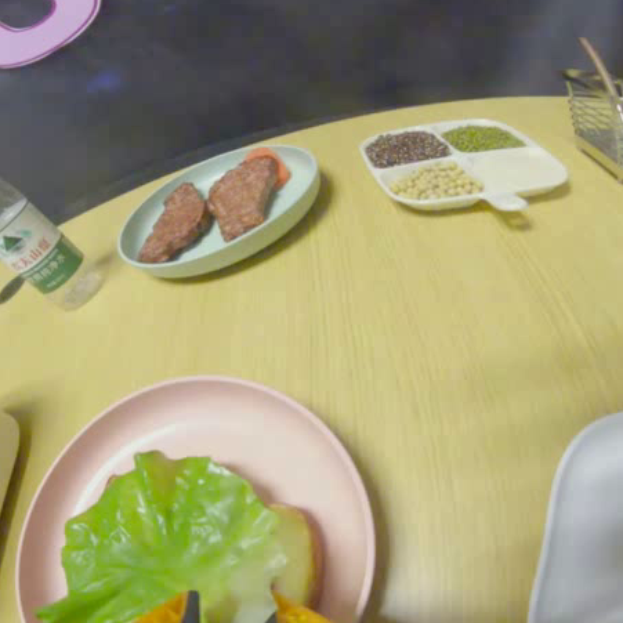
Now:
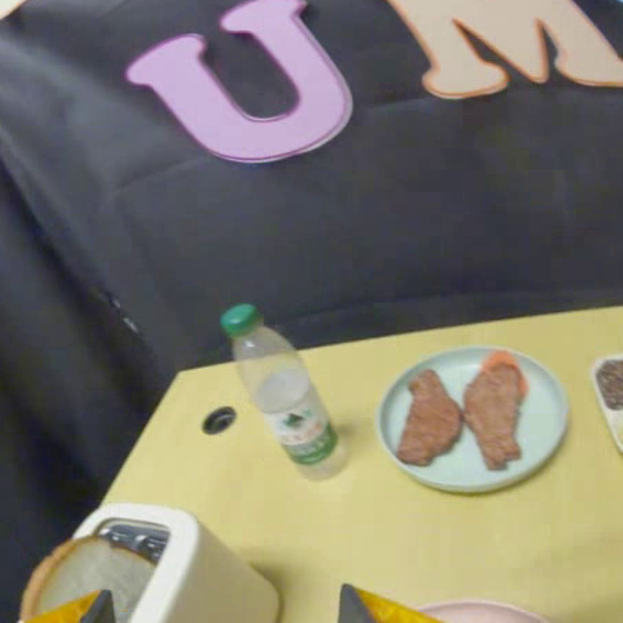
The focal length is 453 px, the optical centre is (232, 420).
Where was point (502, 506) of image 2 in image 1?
[249, 280]
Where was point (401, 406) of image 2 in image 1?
[152, 219]
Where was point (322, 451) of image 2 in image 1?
[59, 272]
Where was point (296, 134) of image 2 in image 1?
[56, 31]
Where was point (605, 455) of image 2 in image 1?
[379, 210]
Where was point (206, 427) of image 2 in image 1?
out of view
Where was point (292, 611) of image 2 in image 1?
[36, 443]
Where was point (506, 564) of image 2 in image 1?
[250, 337]
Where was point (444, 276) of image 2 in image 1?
[221, 115]
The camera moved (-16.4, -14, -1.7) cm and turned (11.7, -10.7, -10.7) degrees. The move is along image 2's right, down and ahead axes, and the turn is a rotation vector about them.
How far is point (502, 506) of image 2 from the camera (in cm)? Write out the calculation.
Match in image 1: (249, 280)
Lens distortion: too large to triangulate
Estimated depth ≈ 37.5 cm
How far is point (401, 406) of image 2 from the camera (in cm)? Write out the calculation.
Match in image 1: (152, 219)
Lens distortion: too large to triangulate
Estimated depth ≈ 52.2 cm
